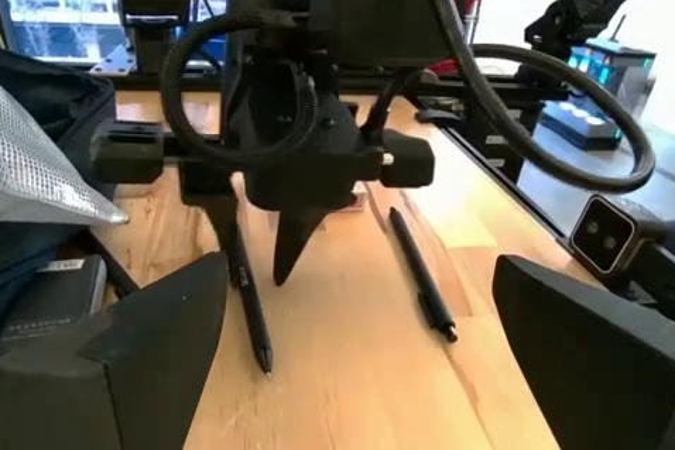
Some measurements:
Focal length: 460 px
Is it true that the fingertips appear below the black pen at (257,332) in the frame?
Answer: Nope
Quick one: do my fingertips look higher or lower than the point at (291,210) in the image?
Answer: Lower
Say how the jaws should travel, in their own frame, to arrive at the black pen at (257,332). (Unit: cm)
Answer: 4.5 centimetres left / 10.0 centimetres down / 11.6 centimetres forward
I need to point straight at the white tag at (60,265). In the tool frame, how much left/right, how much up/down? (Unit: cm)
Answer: 16.3 centimetres left / 7.2 centimetres down
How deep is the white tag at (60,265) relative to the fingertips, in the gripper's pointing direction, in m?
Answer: 0.140 metres
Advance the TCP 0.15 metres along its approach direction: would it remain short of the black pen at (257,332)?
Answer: Nope
